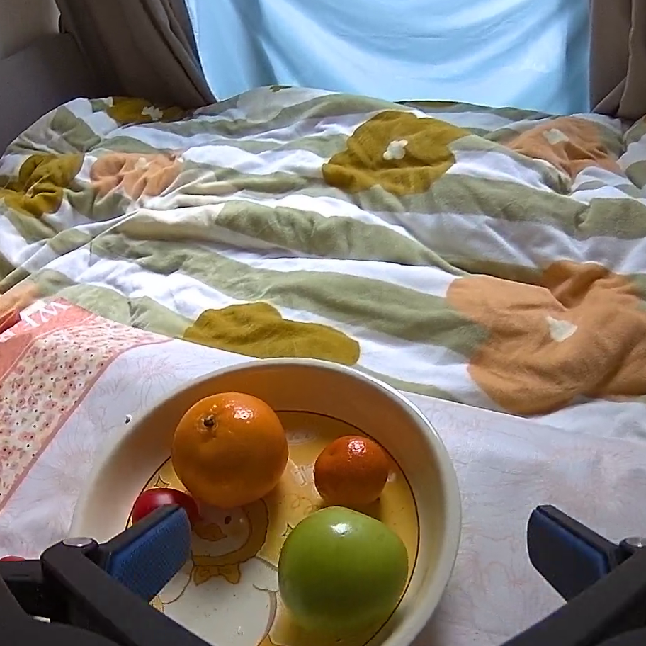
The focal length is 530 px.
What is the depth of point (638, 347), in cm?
54.0
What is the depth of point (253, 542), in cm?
26.7
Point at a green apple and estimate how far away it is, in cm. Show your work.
Pixel: (344, 567)
Edge pixels: (280, 551), (400, 596)
Span in the image = sqrt((400 - 280)**2 + (596 - 551)**2) = 128 px
Actual span ~ 5.3 cm
Distance = focal length * actual span / span in the image = 530 * 5.3 / 128 = 21.9 cm
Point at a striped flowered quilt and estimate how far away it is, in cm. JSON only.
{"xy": [584, 273], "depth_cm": 64.0}
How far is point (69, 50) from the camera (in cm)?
127.0
